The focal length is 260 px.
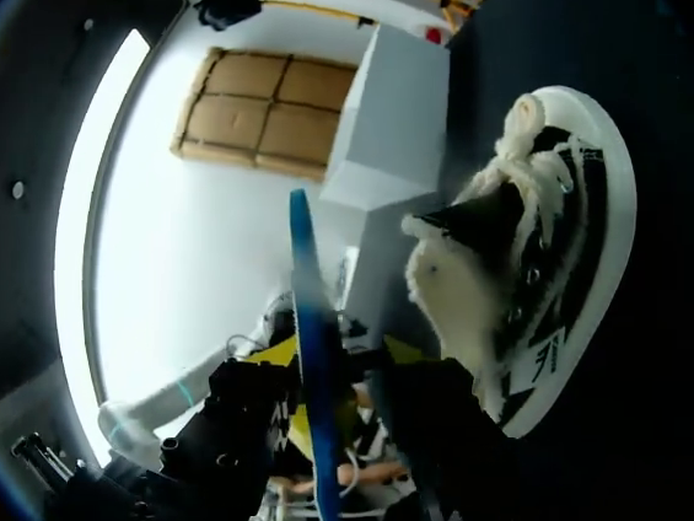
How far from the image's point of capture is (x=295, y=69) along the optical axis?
1.273 meters

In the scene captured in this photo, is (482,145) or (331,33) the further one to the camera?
(331,33)

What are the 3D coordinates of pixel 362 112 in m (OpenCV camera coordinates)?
(0.023, -0.207, 0.323)

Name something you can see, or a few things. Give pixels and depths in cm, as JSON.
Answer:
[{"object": "fleece-lined shoe", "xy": [527, 252], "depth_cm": 8.8}]

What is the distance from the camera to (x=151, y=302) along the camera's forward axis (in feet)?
4.492

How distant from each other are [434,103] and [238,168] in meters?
1.372

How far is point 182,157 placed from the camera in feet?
4.305

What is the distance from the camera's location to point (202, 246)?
4.666 feet

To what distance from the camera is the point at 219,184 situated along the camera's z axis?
1.405 metres

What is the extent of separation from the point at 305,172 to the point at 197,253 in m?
0.828

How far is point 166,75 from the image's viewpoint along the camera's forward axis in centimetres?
122.3

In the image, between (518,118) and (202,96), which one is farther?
(202,96)

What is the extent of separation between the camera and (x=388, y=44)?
31.7cm

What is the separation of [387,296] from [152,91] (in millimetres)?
2147

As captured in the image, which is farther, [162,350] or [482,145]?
[162,350]

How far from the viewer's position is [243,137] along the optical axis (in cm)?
128.9

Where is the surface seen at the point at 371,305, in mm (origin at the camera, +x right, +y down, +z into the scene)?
(50, 91, 525)

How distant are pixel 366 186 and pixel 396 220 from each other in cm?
9.4
